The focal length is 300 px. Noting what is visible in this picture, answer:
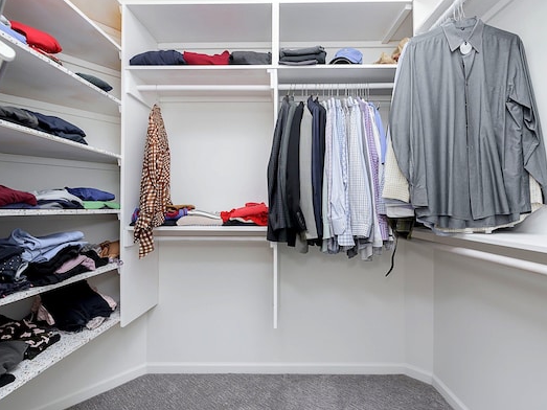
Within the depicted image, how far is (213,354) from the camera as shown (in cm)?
210

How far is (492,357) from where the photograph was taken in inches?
55.9

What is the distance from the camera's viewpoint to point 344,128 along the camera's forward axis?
153 centimetres

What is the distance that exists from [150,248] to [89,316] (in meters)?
0.44

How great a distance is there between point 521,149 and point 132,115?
6.34ft

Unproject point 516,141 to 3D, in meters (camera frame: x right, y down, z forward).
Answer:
(0.92, -0.24, 1.11)

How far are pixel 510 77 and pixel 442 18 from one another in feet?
1.49

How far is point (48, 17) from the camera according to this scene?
146 centimetres

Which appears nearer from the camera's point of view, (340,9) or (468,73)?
(468,73)

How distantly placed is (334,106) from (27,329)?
70.6 inches

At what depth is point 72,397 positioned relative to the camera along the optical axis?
1758mm

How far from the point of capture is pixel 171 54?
5.67 feet

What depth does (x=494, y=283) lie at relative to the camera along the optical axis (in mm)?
1403

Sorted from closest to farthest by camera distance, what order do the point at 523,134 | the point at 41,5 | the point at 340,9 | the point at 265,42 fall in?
the point at 523,134
the point at 41,5
the point at 340,9
the point at 265,42

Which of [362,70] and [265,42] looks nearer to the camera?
[362,70]

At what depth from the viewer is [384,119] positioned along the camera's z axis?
2.03 metres

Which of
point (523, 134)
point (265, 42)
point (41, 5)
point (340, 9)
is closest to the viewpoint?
point (523, 134)

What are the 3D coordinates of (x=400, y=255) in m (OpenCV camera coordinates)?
(0.87, 0.35, 2.04)

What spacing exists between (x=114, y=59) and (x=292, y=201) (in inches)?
56.4

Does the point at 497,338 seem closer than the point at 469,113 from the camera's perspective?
No

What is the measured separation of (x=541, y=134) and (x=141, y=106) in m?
2.04

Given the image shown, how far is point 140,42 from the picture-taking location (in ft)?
6.18

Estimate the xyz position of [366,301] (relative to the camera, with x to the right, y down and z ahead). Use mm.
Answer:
(645, 666, 2057)
